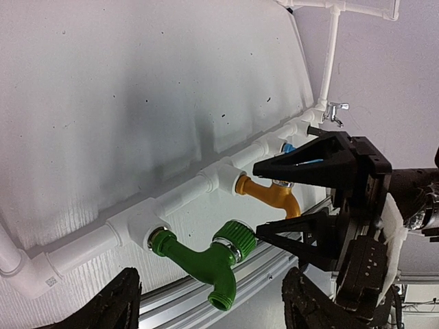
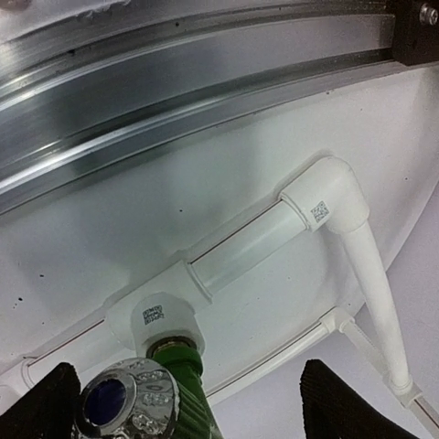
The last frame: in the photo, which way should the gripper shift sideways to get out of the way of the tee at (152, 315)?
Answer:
Right.
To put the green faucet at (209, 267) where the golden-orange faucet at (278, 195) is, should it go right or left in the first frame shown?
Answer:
Right.
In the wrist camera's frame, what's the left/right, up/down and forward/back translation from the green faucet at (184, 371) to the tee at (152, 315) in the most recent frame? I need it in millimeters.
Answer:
Left 18 millimeters / up 22 millimeters / forward 23 millimeters.
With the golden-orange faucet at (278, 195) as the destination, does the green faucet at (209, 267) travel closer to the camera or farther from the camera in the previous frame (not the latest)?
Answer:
Farther.
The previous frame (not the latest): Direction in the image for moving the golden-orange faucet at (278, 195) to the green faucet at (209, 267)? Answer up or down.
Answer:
Down.
